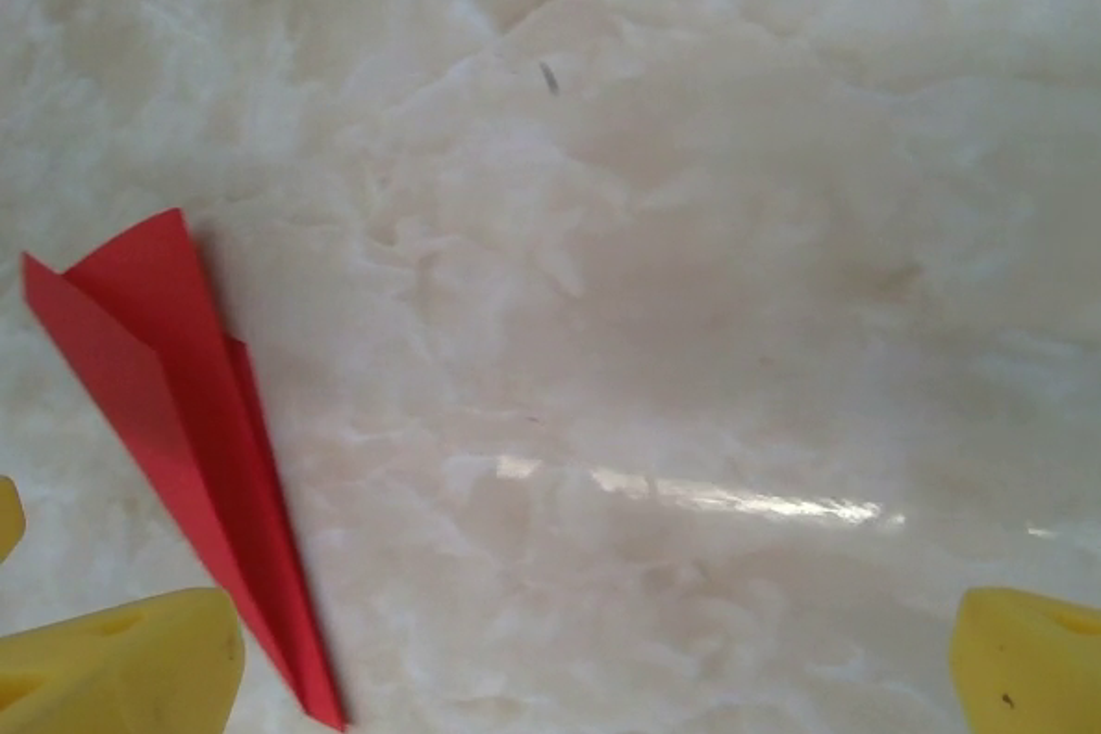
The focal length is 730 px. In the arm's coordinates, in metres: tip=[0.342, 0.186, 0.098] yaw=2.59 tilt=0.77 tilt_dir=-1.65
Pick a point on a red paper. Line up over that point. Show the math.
Red paper: pixel (175, 429)
Spot straight below the gripper: (747, 571)
Error right in the picture ≈ -0.171 m
Error up in the picture ≈ 0.039 m
Picture right, in the arm's axes = (cos(yaw), sin(yaw)) = (cos(2.59), sin(2.59)) = (-0.852, 0.524)
Picture up, in the arm's axes = (-sin(yaw), cos(yaw)) = (-0.524, -0.852)
Move = error right × picture right + error up × picture up = -0.171 × (-0.852, 0.524) + 0.039 × (-0.524, -0.852) = (0.125, -0.123) m
Goal = tip + move = (0.342, 0.186) + (0.125, -0.123) = (0.467, 0.063) m
Length of the move = √(0.125² + (-0.123)²) = 0.175 m
Already lined up (within 0.02 m)? 0.175 ≥ 0.02, so no
